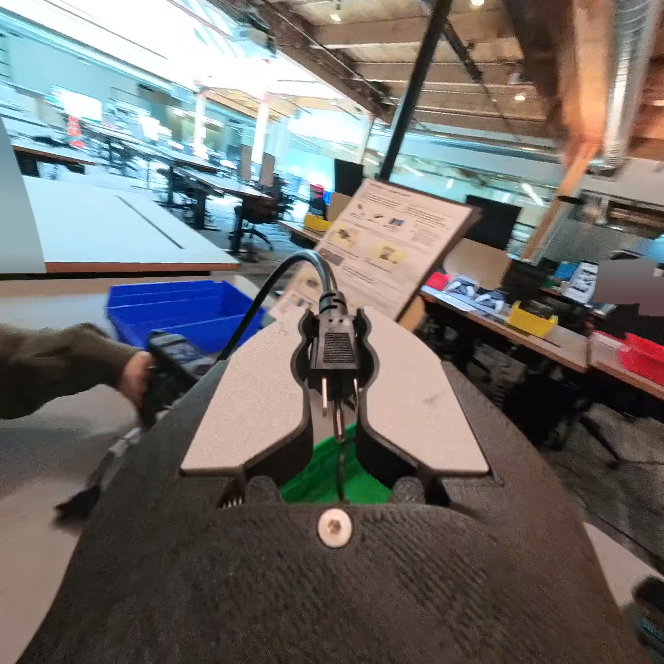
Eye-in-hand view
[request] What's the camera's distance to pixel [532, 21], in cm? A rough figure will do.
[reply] 204
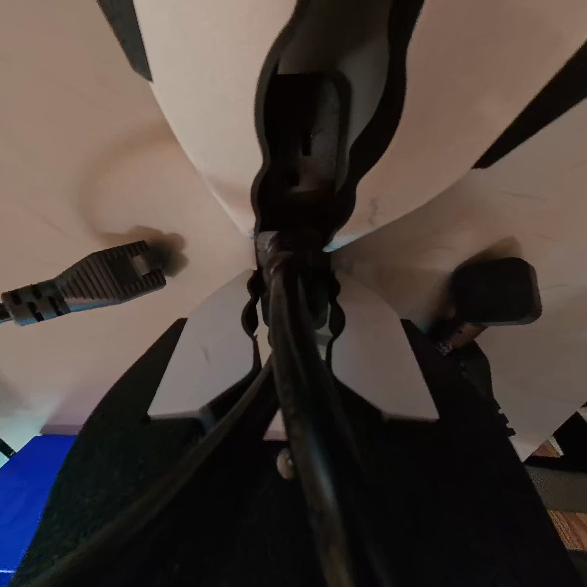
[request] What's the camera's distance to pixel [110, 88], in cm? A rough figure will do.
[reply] 11
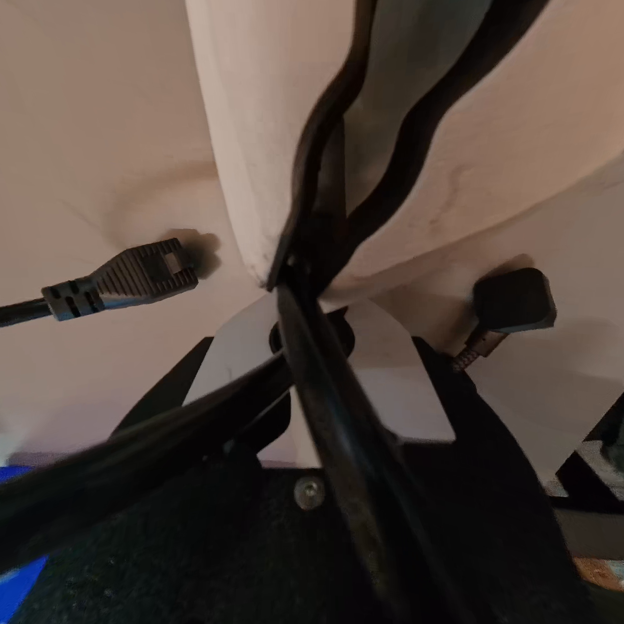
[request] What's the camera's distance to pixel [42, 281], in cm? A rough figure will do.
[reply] 17
